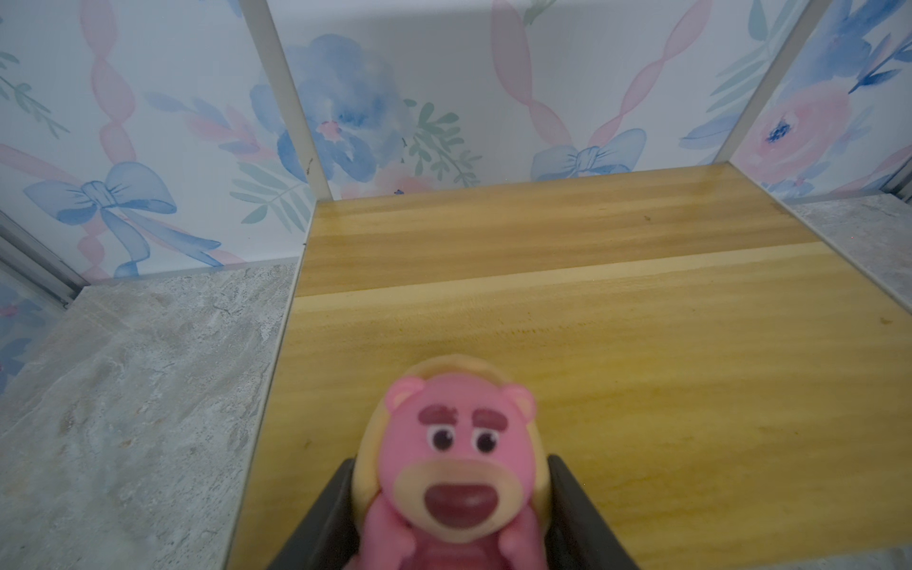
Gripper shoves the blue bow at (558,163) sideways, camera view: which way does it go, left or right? Right.
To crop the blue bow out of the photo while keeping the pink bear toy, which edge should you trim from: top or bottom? Top.
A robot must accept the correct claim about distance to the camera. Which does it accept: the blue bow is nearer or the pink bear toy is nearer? The pink bear toy is nearer.
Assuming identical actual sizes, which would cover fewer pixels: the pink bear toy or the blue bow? The blue bow.
